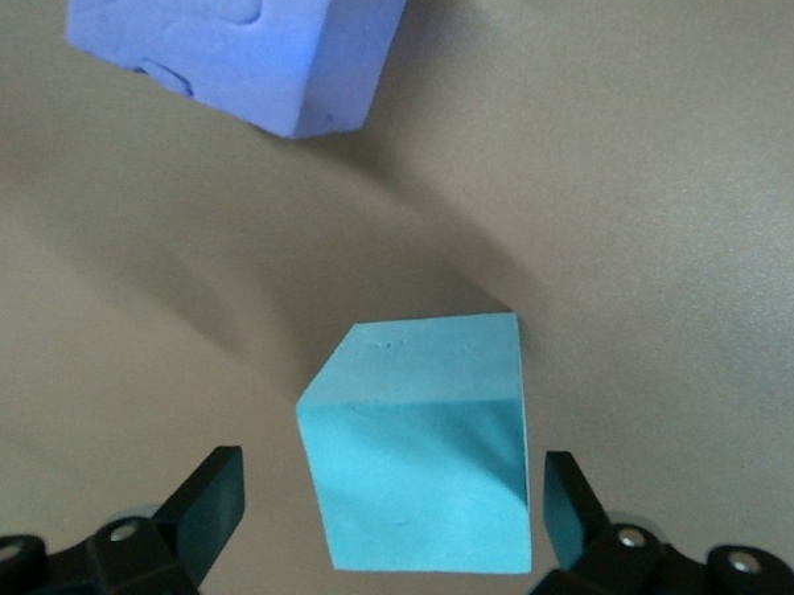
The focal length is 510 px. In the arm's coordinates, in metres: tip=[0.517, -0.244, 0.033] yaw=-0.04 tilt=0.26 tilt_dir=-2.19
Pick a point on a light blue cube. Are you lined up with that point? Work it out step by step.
Light blue cube: at (420, 483)
Spot straight below the gripper: (394, 477)
Error right in the image: about 0.011 m
Error up in the image: about 0.013 m
Image right, in the arm's axes = (cos(yaw), sin(yaw)) = (cos(-0.04), sin(-0.04)) = (0.999, -0.040)
Image up, in the arm's axes = (-sin(yaw), cos(yaw)) = (0.040, 0.999)
Move = error right * image right + error up * image up = 0.011 * (0.999, -0.040) + 0.013 * (0.040, 0.999) = (0.012, 0.013) m
Goal = tip + move = (0.517, -0.244) + (0.012, 0.013) = (0.529, -0.231) m
Distance to move = sqrt(0.012^2 + 0.013^2) = 0.018 m
Lined up (within 0.02 m)? 0.018 < 0.02, so yes
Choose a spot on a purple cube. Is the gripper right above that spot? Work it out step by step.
Purple cube: at (239, 33)
Spot straight below the gripper: (394, 477)
Error right in the image: about -0.026 m
Error up in the image: about 0.127 m
Image right, in the arm's axes = (cos(yaw), sin(yaw)) = (cos(-0.04), sin(-0.04)) = (0.999, -0.040)
Image up, in the arm's axes = (-sin(yaw), cos(yaw)) = (0.040, 0.999)
Move = error right * image right + error up * image up = -0.026 * (0.999, -0.040) + 0.127 * (0.040, 0.999) = (-0.021, 0.128) m
Goal = tip + move = (0.517, -0.244) + (-0.021, 0.128) = (0.496, -0.116) m
Distance to move = sqrt((-0.021)^2 + 0.128^2) = 0.130 m
Lined up (within 0.02 m)? 0.130 >= 0.02, so no
